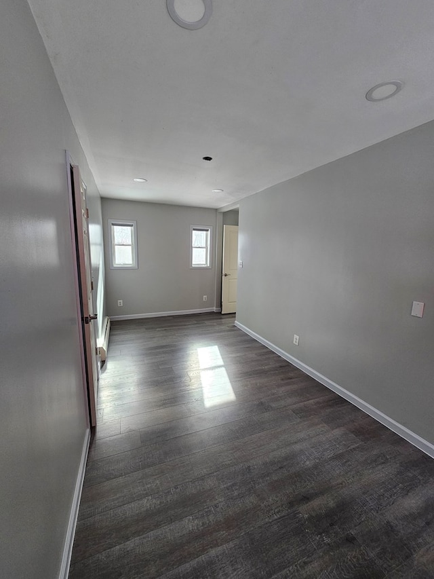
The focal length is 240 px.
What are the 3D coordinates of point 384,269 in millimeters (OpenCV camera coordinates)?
(1495, -176, 2107)

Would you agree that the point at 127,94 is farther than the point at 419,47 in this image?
Yes

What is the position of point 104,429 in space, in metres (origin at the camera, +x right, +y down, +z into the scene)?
(-0.97, 1.20, 2.03)

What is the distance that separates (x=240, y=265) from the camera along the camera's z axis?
459cm

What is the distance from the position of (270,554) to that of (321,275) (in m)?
2.38

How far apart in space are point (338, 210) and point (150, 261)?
3.86 m

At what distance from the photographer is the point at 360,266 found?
231cm

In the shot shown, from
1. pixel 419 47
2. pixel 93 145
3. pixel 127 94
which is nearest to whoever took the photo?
pixel 419 47

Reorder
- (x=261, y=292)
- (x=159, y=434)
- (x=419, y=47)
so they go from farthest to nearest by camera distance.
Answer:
(x=261, y=292)
(x=159, y=434)
(x=419, y=47)

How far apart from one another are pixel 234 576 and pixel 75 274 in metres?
1.92

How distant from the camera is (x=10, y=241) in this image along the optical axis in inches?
28.3

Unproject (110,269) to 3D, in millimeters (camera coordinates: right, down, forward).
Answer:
(-2210, -410, 4906)

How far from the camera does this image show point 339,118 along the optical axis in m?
1.75

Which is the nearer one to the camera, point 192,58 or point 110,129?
point 192,58

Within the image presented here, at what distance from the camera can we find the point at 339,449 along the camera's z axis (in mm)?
1861

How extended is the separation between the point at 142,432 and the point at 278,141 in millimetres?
2814

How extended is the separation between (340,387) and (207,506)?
1.82 metres

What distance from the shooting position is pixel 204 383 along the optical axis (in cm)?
274

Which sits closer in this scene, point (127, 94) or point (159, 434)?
point (127, 94)

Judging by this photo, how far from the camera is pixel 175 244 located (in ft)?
17.6

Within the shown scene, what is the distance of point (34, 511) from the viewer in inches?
31.3

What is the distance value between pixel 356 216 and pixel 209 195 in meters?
2.60

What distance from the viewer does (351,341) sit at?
2428mm
